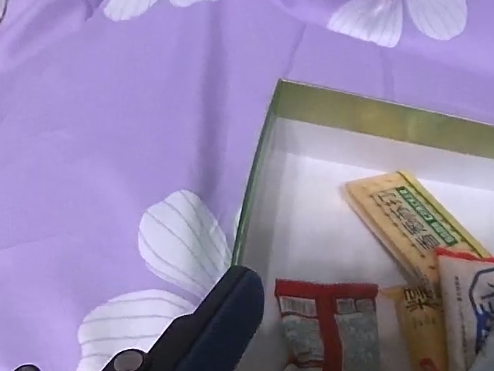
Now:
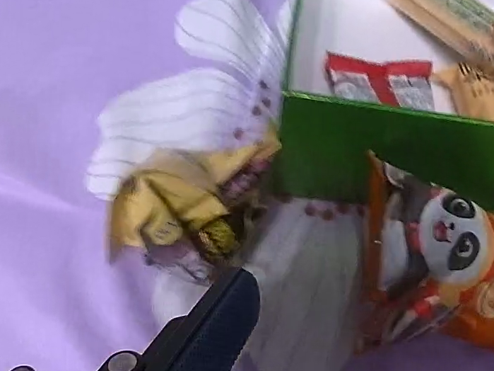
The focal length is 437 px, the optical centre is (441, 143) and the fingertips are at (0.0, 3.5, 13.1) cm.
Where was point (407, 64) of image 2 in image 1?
[354, 286]
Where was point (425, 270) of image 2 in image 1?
out of view
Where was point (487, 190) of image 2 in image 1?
out of view
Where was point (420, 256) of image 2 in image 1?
out of view
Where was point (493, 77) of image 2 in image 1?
[434, 306]
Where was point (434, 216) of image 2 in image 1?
out of view
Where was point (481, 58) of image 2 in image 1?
[424, 285]
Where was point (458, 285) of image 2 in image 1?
out of view
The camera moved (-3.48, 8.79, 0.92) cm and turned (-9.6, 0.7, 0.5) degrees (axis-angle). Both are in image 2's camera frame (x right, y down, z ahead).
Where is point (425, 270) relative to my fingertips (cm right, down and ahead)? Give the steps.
Match in image 1: out of view, so can't triangulate
Estimated depth: about 14.4 cm
Right of the camera = (x - centre x) * depth / focal length = (425 - 441) * 14.4 / 437 = -0.5 cm
Down from the camera = (y - centre y) * depth / focal length = (270 - 143) * 14.4 / 437 = 4.2 cm
Offset = (right, down, depth) - fingertips = (-0.5, 4.2, 14.4) - (0.0, 3.5, 13.1) = (-0.5, 0.7, 1.3) cm
Between the fingers? maybe
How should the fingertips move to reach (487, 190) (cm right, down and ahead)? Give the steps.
Match in image 1: out of view, so can't triangulate
Estimated depth: about 20.5 cm
Right of the camera = (x - centre x) * depth / focal length = (487 - 441) * 20.5 / 437 = 2.2 cm
Down from the camera = (y - centre y) * depth / focal length = (190 - 143) * 20.5 / 437 = 2.2 cm
Offset = (right, down, depth) - fingertips = (2.2, 2.2, 20.5) - (0.0, 3.5, 13.1) = (2.2, -1.3, 7.4) cm
Between the fingers? no
